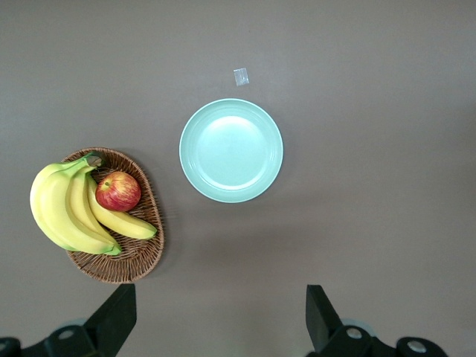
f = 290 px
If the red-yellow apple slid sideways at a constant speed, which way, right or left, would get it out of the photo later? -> right
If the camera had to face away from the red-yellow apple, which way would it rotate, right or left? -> right
